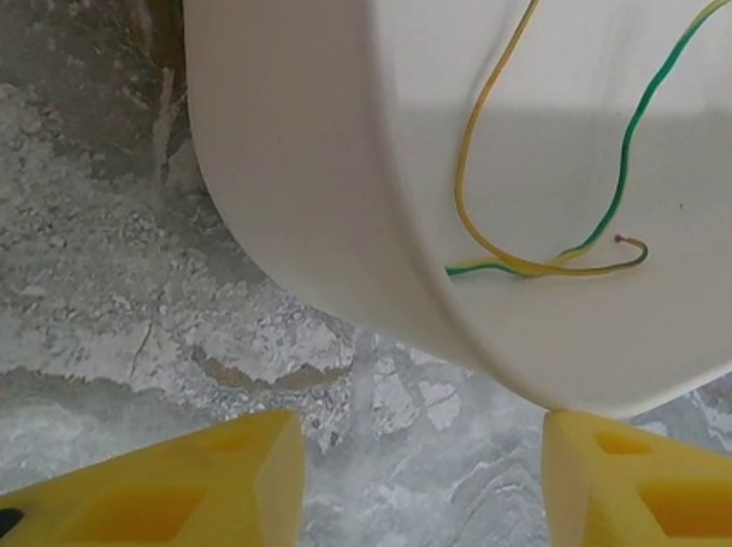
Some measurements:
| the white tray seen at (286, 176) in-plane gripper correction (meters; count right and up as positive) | -0.020, 0.031 |
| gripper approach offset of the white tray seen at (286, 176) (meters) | 0.023 |
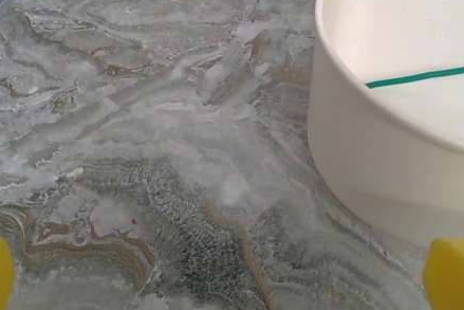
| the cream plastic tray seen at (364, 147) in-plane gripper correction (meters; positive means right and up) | 0.045, 0.006 |
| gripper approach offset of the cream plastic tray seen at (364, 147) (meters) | 0.039 |
